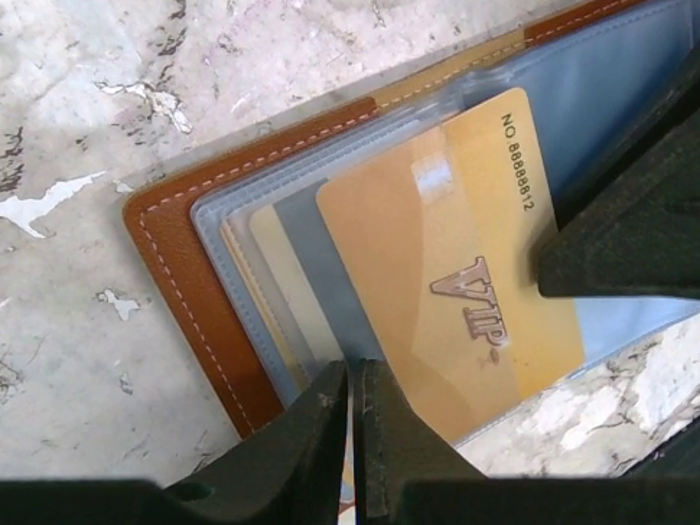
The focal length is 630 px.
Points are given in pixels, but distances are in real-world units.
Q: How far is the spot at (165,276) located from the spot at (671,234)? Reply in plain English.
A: Just about 11.2 cm.
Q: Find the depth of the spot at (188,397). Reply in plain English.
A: Estimated at 14.9 cm.
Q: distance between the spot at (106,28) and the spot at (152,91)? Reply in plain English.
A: That's roughly 1.4 cm.
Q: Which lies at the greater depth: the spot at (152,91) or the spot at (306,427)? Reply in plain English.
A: The spot at (152,91) is the more distant one.
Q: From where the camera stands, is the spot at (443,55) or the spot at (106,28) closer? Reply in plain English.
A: The spot at (106,28) is closer.
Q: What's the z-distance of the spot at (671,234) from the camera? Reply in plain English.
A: Maybe 13.8 cm.
